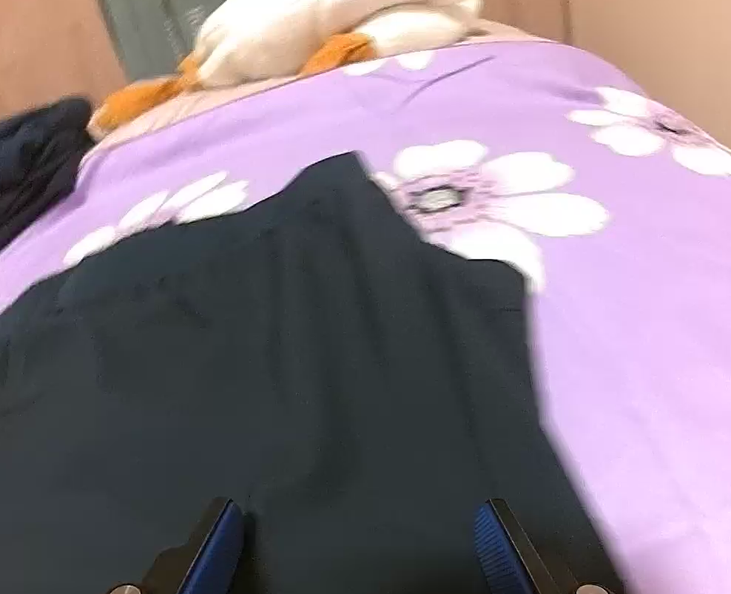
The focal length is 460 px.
Input: Please identify which of the skirt seen at (220, 402) and point (163, 305) is nearest the camera.
Output: The skirt seen at (220, 402)
Input: the camera and point (398, 177) less than 78cm apart? (yes/no)
Output: Yes
Input: how far away is the skirt seen at (220, 402) from point (631, 422)
Round it.
Output: 17cm
Input: Point (249, 189) to point (513, 557), how far? Round it.
Output: 41cm
Input: point (249, 189) or point (631, 422) nearer to camera
Output: Point (631, 422)
Input: How far is point (274, 340) to point (398, 177)? Round it.
Output: 23cm
Input: From the camera, how far is point (513, 557)? Round it.
Output: 8cm
Input: Figure out whether point (278, 72) or point (274, 340) is nearer the camera.
Output: Point (274, 340)
